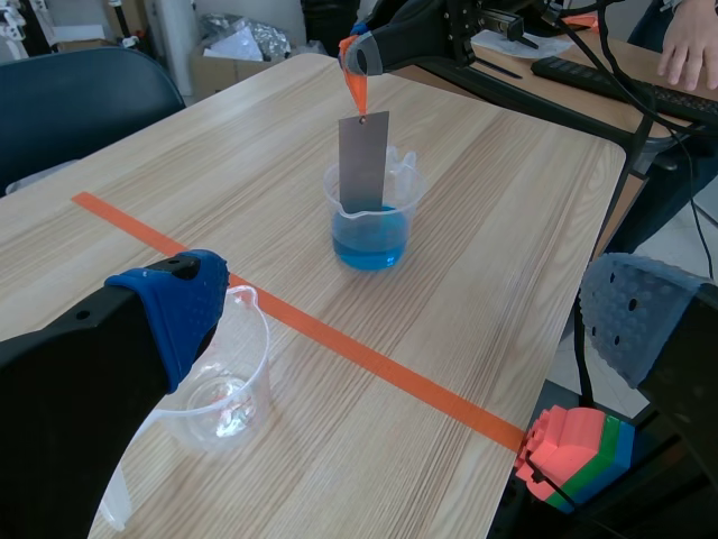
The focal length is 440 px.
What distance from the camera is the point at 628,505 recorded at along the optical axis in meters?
0.285

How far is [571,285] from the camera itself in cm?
45.1

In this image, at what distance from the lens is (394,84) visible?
77.3 centimetres

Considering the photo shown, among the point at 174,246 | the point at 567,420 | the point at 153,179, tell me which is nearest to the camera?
the point at 567,420

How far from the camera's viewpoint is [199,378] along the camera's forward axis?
13.62 inches

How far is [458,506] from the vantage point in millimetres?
295

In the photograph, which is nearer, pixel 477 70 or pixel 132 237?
pixel 132 237

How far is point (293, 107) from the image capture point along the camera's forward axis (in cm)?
68.9

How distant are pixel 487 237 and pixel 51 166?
61.2 centimetres

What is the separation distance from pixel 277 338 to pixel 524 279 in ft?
0.838

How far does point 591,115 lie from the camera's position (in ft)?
2.431

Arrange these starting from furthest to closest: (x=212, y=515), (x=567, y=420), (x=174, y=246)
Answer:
(x=174, y=246) → (x=567, y=420) → (x=212, y=515)

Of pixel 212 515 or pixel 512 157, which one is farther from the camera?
pixel 512 157

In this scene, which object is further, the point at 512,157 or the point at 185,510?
the point at 512,157

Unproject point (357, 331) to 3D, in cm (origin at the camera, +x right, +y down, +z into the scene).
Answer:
(-0.5, 4.8, 39.3)

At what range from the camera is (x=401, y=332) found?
395 millimetres

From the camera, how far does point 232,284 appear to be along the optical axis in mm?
423

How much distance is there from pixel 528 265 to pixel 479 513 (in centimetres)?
26.5

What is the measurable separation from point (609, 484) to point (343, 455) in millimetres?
183

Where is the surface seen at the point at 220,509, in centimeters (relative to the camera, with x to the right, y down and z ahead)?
(-9.3, 15.1, 28.5)

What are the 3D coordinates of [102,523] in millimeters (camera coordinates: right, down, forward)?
(-163, 155, 274)

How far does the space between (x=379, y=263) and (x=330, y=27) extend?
6.567ft

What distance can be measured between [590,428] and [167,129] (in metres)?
0.618
